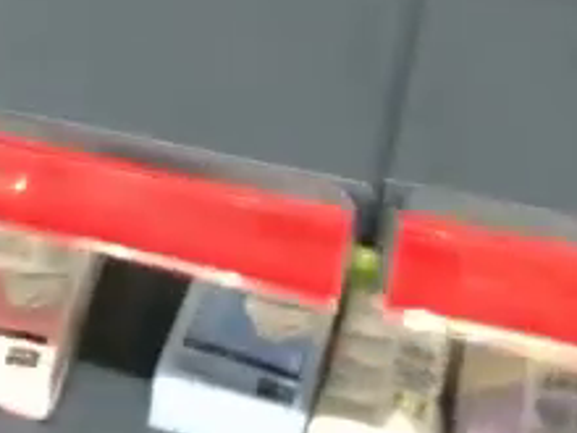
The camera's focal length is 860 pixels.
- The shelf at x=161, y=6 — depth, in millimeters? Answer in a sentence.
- From the viewpoint of this photo, the shelf at x=161, y=6 is 364 millimeters away.
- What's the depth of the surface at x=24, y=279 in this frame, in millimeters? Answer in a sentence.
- The distance between the lens and the surface at x=24, y=279 is 698 millimeters.
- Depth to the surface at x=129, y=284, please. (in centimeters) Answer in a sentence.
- The surface at x=129, y=284 is at a depth of 73.9 centimeters.
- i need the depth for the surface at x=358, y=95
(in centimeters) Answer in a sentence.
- Relative to the camera, the surface at x=358, y=95 sits at a depth of 33.7 centimeters.
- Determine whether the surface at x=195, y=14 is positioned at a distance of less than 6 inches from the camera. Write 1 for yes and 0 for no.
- 0
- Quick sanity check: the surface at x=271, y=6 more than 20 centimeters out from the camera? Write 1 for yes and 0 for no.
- 1
